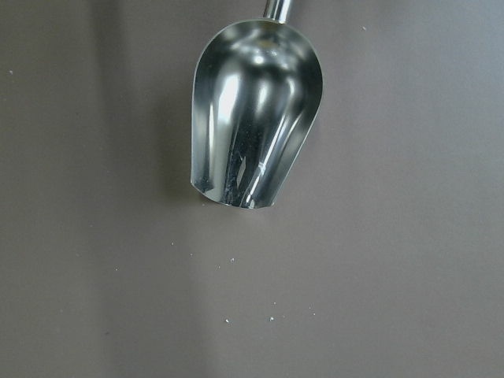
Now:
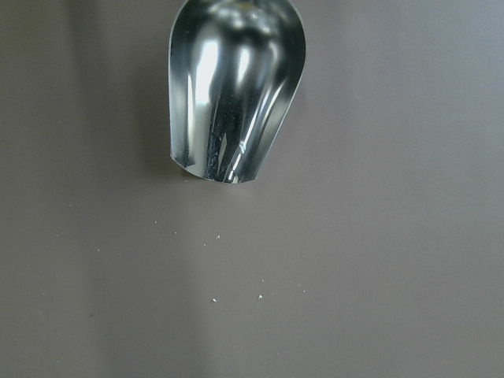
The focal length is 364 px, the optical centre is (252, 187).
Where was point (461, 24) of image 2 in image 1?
[468, 62]
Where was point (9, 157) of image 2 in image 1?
[34, 178]
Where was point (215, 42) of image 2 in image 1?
[236, 75]
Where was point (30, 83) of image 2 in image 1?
[58, 109]
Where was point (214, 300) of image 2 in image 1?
[227, 320]
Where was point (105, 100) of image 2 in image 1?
[128, 126]
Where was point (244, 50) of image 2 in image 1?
[263, 84]
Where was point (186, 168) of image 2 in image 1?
[204, 193]
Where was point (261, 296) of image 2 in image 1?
[272, 318]
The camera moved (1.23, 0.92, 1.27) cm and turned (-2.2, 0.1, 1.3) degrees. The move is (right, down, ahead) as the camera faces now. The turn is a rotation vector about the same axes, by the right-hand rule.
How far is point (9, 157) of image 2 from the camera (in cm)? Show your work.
Same point in image 1: (34, 178)
Lens distortion: small
With the camera's turn undone = (34, 178) rotated by (2.2, -0.1, -1.3) degrees = (33, 169)
Parallax in x = 33 - 9 = 24 px
Pixels from centre = 33 - 252 = -219 px
Depth = (focal length × move right - pixels from centre × move ahead) / parallax = (364 × 1.23 - (-219) × 1.27) / 24 = (447.72 - (-278.13)) / 24 = 725.85 / 24 = 30.2 cm
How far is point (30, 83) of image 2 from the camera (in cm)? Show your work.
Same point in image 1: (58, 109)
Lens distortion: small
With the camera's turn undone = (58, 109) rotated by (2.2, -0.1, -1.3) degrees = (54, 99)
Parallax in x = 54 - 30 = 24 px
Pixels from centre = 54 - 252 = -198 px
Depth = (focal length × move right - pixels from centre × move ahead) / parallax = (364 × 1.23 - (-198) × 1.27) / 24 = (447.72 - (-251.46)) / 24 = 699.18 / 24 = 29.1 cm
